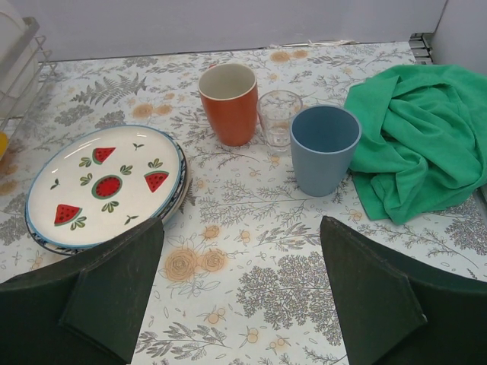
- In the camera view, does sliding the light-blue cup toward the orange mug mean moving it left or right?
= left
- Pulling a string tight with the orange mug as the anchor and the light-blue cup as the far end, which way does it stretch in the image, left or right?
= right
